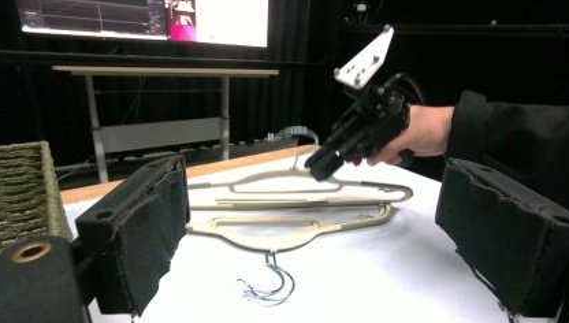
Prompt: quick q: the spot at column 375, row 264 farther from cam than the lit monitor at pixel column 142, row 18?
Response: No

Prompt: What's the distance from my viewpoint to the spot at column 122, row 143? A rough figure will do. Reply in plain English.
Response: About 171 cm from the camera.

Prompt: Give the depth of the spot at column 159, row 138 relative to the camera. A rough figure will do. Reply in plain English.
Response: 183 cm, roughly.

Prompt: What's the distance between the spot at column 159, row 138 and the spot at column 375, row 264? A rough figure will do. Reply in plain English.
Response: Around 173 cm, point to point.

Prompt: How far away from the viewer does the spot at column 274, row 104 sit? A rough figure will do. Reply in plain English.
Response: Approximately 279 cm.

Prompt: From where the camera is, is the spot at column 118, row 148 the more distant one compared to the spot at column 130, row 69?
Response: Yes

